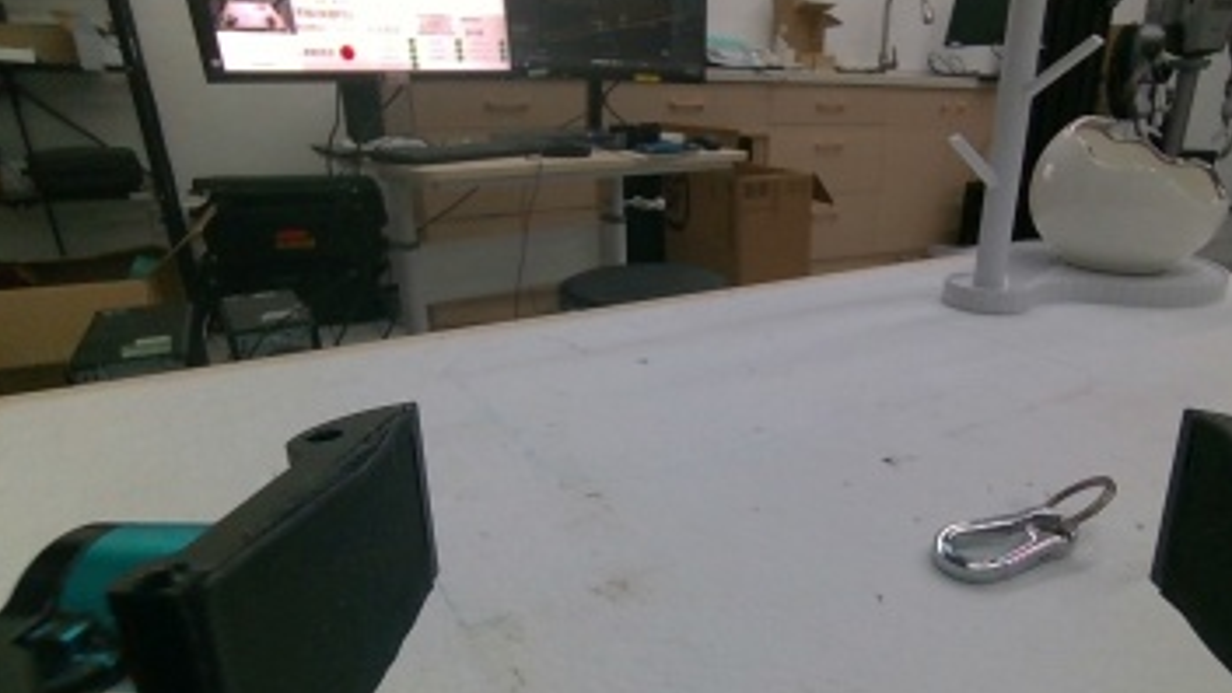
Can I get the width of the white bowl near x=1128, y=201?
About 4.9 inches

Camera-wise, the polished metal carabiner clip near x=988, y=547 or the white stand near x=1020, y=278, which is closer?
The polished metal carabiner clip

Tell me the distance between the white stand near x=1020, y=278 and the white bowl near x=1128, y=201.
About 3.3 inches

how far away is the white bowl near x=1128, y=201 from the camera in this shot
About 20.3 inches

